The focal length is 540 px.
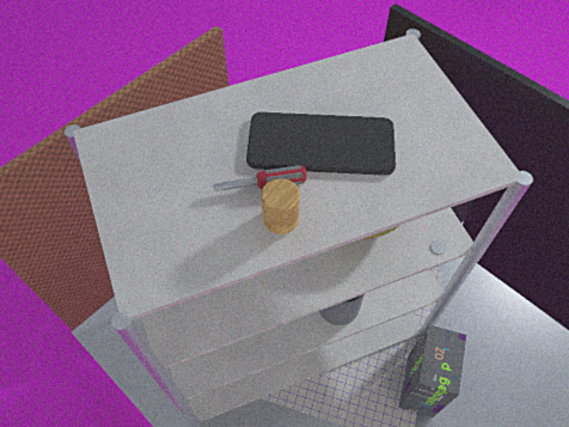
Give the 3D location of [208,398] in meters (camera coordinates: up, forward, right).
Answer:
(-0.319, 0.915, -0.131)

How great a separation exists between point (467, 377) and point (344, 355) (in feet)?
0.72

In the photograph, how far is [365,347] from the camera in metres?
0.96

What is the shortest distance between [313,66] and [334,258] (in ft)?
0.80

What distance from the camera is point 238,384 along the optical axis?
0.93 m

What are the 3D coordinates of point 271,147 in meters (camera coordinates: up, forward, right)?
(0.072, 0.589, -0.014)

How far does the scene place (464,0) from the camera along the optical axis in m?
2.64

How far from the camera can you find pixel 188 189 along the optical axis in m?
0.57

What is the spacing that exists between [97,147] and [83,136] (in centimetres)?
2.5

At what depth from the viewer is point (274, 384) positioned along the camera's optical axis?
0.93m

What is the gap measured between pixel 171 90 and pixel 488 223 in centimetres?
80.3

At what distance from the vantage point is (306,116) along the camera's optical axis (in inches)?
24.13

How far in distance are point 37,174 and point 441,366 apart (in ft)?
2.72

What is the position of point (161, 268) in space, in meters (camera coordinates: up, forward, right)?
(-0.053, 0.520, -0.119)

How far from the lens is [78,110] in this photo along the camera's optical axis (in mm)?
2263

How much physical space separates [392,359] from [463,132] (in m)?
0.50

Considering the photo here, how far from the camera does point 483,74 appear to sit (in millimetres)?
1116

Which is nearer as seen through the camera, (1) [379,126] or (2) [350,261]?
(1) [379,126]

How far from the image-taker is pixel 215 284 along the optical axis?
51.1 cm
